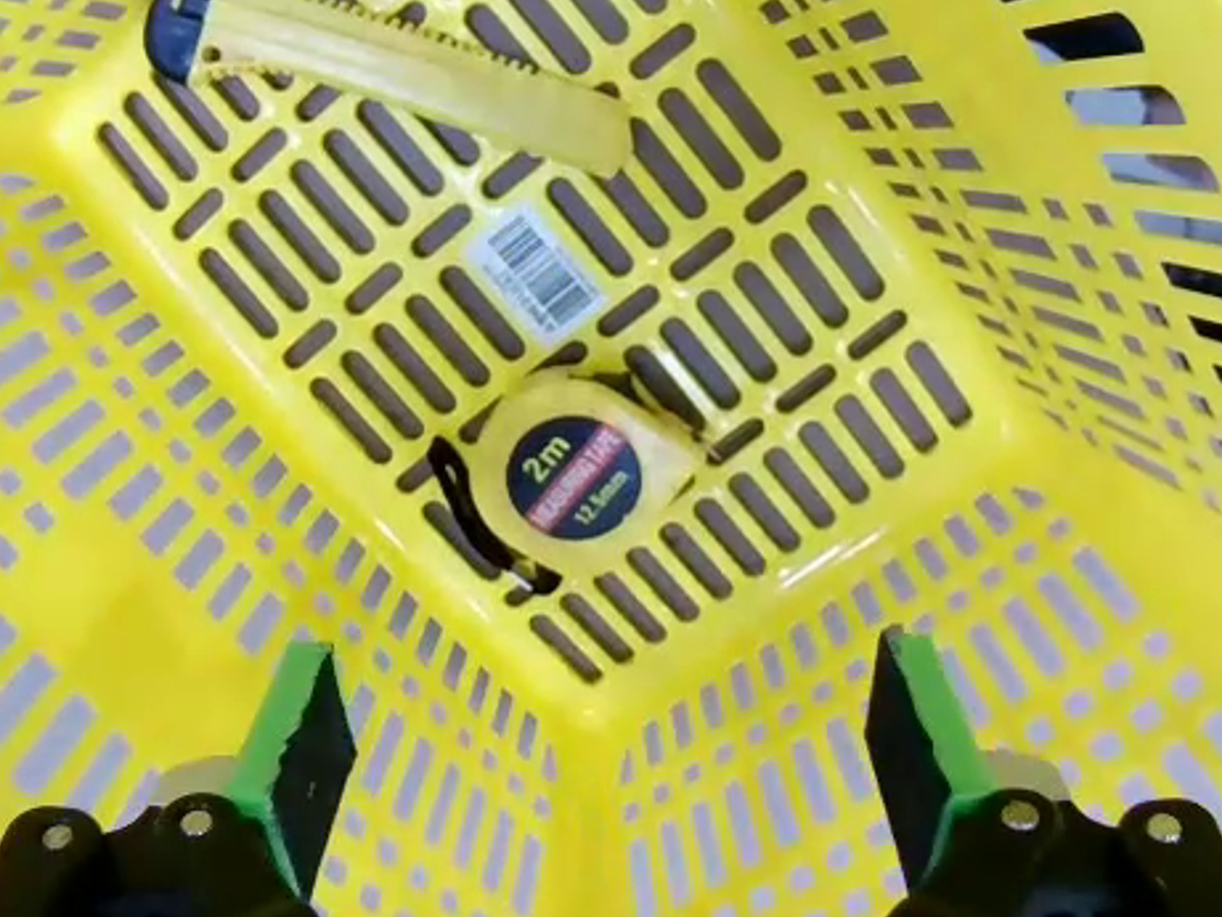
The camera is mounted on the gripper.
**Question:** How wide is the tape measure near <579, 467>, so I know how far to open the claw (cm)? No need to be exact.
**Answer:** It's about 6cm across.

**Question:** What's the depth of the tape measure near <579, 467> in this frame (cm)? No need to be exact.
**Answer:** It's about 28cm away.

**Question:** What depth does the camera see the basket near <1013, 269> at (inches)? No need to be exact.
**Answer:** I'd estimate 9in.

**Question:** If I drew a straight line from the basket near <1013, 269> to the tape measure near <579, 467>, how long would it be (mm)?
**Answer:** 134mm

